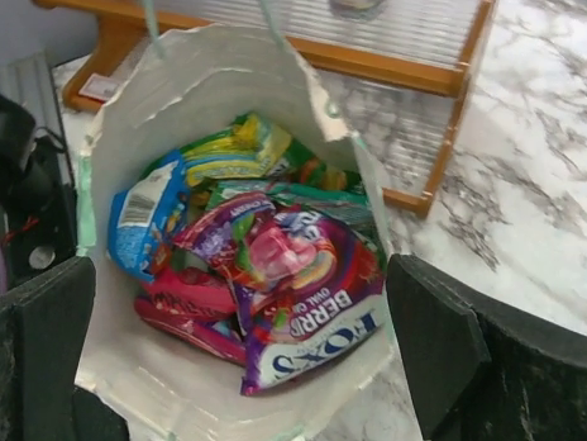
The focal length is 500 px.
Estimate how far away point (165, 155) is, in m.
0.362
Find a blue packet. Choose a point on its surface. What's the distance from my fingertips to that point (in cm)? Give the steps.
Where the fingertips would meet: pixel (240, 264), depth ≈ 14.9 cm
Blue packet: pixel (147, 218), depth ≈ 32.5 cm
Forward = object depth − fingertip depth = 32.5 − 14.9 = 17.6 cm
Right of the fingertips ≈ -6.8 cm
Down from the fingertips ≈ -0.8 cm
Total distance = √(forward² + right² + down²) = √(17.6² + (-6.8)² + (-0.8)²) = 18.9 cm
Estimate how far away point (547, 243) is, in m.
0.485
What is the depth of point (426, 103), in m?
0.603
